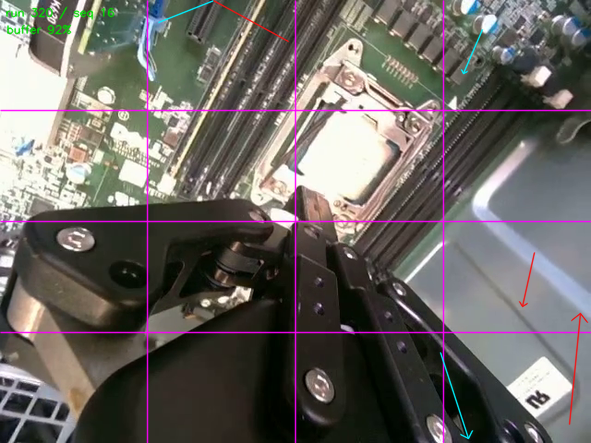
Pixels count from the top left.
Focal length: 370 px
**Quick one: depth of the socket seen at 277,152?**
About 20.0 centimetres from the camera.

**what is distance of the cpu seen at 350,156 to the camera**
That's 20.2 centimetres.

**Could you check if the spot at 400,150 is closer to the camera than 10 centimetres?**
no

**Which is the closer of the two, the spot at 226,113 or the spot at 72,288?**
I'd say the spot at 72,288.

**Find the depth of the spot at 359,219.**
I'd estimate 22.6 centimetres.

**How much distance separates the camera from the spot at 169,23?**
Looks like 16.6 centimetres.

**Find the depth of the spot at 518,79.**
It's about 18.4 centimetres away.

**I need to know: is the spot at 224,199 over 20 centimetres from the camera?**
no

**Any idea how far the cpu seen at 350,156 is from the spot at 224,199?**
About 11.2 centimetres.

